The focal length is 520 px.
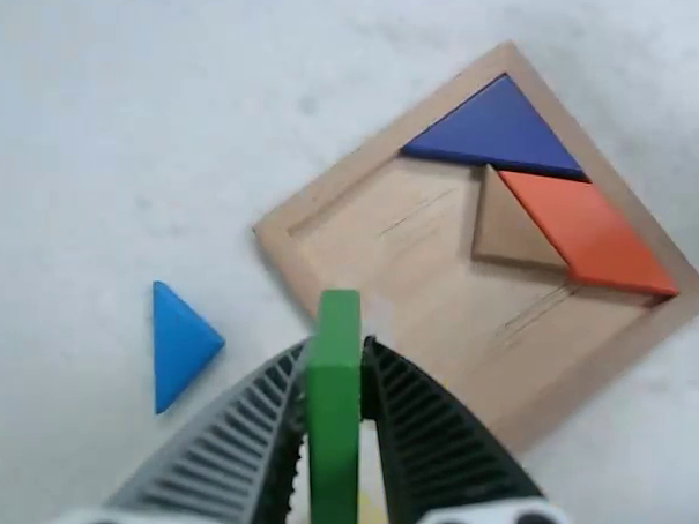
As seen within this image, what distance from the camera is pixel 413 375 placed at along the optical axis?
11.0cm

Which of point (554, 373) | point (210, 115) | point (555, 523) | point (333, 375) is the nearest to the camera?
point (555, 523)

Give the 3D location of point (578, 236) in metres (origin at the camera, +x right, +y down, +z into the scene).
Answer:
(0.083, -0.009, 0.189)

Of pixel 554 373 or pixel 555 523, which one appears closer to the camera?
pixel 555 523

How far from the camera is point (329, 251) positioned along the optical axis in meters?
0.203

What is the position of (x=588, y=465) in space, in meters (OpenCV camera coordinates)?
(0.086, 0.073, 0.187)

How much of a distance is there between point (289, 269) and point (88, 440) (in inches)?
3.89

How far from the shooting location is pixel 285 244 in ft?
0.655

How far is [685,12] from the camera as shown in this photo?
208mm

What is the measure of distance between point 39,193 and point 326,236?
11.8 centimetres

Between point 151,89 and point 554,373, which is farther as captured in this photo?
point 151,89

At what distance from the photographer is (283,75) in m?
0.215

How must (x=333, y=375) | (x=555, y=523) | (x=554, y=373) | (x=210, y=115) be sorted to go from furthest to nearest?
1. (x=210, y=115)
2. (x=554, y=373)
3. (x=333, y=375)
4. (x=555, y=523)

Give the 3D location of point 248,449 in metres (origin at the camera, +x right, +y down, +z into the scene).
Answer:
(-0.017, 0.032, 0.089)

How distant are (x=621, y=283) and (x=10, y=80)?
0.842ft

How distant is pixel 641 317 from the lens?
0.625 ft

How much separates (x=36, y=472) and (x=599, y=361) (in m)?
0.212

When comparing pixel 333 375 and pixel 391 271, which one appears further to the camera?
pixel 391 271

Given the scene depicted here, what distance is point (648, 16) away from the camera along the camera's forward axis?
20.9cm

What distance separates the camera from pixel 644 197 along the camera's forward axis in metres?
0.199

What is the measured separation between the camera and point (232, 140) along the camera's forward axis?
0.212 m

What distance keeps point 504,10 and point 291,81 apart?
91 millimetres

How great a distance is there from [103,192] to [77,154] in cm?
2.0
